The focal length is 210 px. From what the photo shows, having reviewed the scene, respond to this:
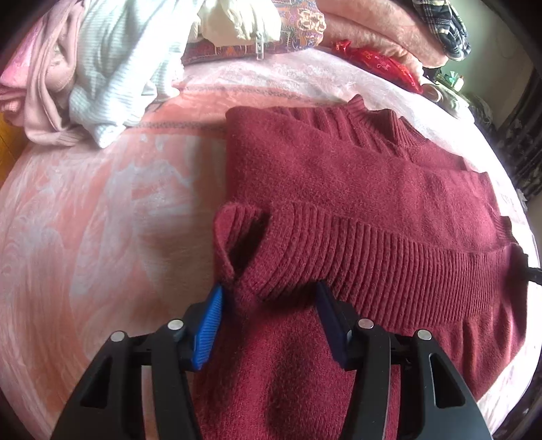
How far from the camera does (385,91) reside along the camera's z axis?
34.3 centimetres

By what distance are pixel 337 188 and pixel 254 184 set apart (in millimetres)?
67

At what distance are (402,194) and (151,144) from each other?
0.275 m

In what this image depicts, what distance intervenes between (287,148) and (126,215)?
156mm

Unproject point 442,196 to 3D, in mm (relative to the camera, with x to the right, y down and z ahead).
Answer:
(195, -39, 176)

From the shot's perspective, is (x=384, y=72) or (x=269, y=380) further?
(x=384, y=72)

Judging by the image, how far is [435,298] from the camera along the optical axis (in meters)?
0.118

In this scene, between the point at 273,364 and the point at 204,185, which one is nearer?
the point at 273,364

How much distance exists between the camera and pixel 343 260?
0.124m

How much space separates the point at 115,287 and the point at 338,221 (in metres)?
0.176

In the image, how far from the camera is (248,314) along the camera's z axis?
11.0cm

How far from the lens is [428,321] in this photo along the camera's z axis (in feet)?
0.369

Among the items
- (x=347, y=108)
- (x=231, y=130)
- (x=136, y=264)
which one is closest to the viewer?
(x=136, y=264)

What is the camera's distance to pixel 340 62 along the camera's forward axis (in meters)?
0.395

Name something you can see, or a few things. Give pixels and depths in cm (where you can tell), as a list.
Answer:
- dark red knit sweater (356, 189): 16.3 cm
- red pouch (376, 64)

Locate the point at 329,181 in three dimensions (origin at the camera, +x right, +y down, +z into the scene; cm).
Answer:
(4.8, -4.0, 16.2)

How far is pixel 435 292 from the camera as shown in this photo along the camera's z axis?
12.0 cm

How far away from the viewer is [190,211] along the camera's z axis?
0.163 meters
